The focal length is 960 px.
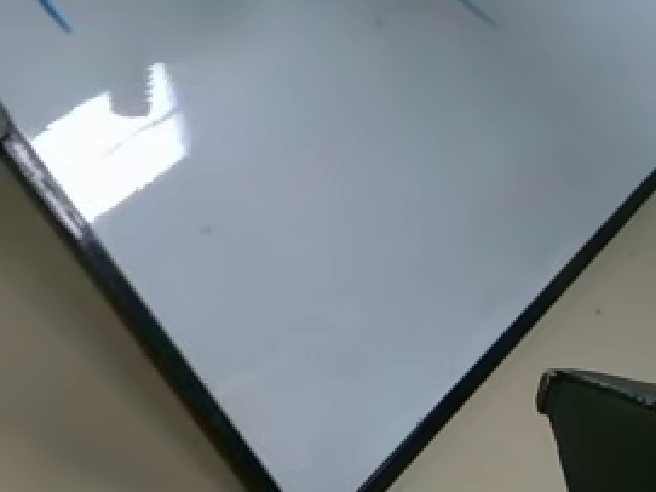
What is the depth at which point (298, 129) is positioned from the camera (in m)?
0.224

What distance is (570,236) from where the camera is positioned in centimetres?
26.7

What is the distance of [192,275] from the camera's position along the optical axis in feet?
0.641

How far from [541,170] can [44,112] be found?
138mm

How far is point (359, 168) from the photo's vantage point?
23.1cm

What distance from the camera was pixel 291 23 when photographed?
23.4 centimetres

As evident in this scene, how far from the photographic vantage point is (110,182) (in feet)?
0.628

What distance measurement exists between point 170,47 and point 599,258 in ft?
0.440

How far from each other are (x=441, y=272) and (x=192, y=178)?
68 mm

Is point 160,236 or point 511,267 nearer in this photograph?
point 160,236

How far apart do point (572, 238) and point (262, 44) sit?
10.0 centimetres

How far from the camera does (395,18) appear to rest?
10.05 inches

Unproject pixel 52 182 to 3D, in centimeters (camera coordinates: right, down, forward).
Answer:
(-5.5, -1.3, 18.4)

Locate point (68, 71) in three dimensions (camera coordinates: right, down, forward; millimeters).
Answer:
(-54, -36, 194)

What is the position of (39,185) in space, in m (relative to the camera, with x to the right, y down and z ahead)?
(-0.057, -0.012, 0.183)

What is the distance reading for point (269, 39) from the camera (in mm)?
228

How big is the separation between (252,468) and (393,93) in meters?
0.105

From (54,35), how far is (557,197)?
142 mm

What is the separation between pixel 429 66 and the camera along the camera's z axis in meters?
0.256
